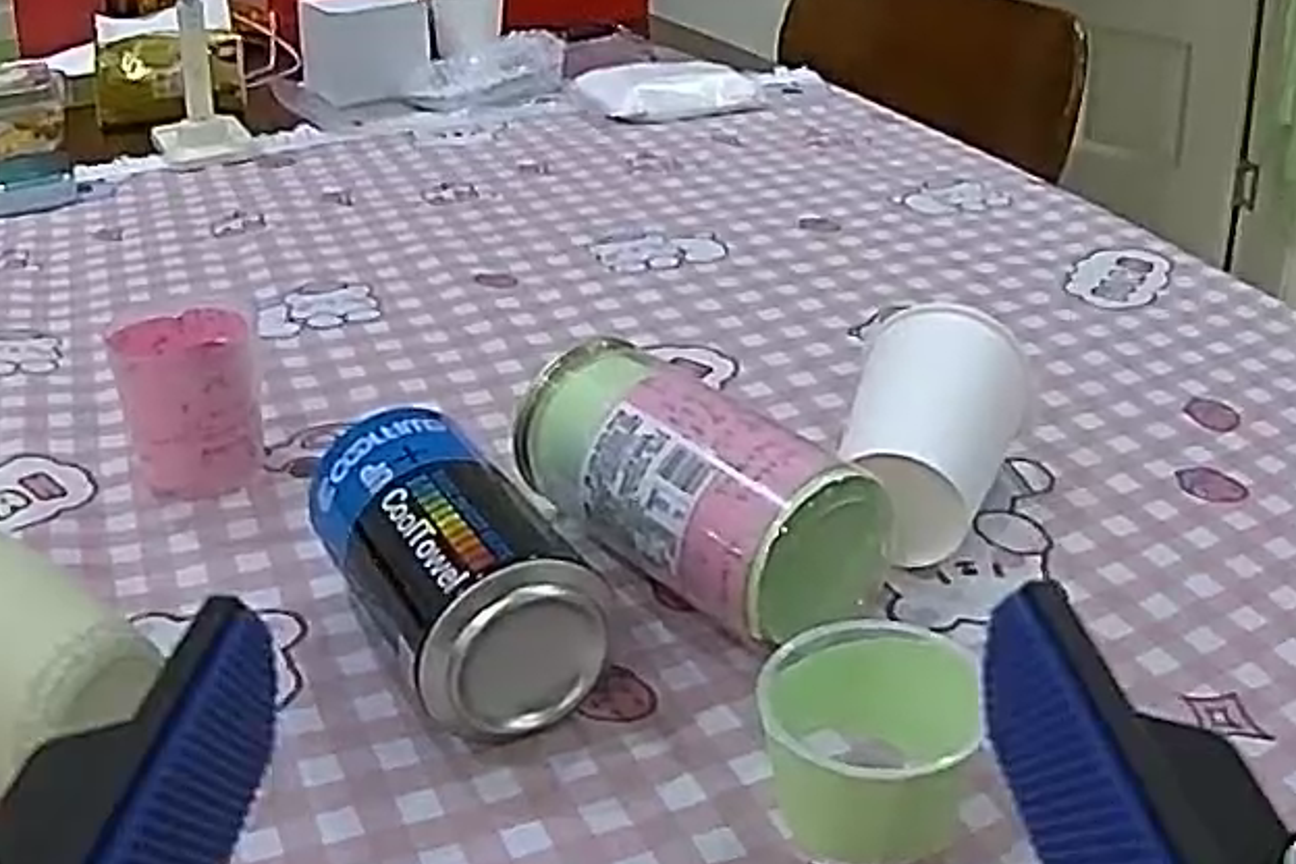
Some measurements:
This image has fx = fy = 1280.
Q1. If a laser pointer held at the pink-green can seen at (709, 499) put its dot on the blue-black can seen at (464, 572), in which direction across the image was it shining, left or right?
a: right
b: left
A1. b

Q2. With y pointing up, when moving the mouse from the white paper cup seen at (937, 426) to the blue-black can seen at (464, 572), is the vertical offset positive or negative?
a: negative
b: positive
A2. a

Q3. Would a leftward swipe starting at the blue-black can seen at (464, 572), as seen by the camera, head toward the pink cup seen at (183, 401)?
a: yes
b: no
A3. a

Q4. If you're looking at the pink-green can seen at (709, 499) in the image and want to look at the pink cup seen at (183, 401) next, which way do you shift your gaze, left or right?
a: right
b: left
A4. b

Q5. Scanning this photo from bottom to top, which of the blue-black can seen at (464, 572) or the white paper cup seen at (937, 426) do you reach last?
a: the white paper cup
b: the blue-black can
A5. a

